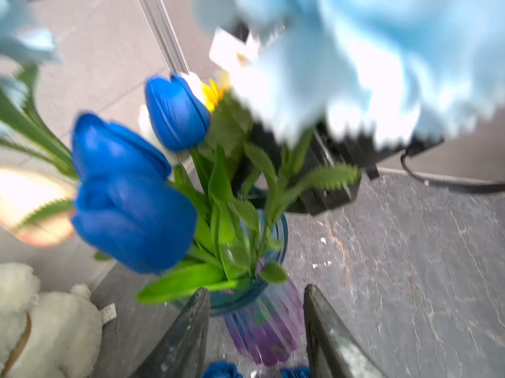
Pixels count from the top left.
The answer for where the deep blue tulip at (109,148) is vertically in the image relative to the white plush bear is up.
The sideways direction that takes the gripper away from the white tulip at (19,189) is right.
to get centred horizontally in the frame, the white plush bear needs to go right.
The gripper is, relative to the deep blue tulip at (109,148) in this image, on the right.
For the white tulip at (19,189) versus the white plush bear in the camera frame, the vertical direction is up.
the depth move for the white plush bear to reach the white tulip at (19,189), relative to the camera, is closer
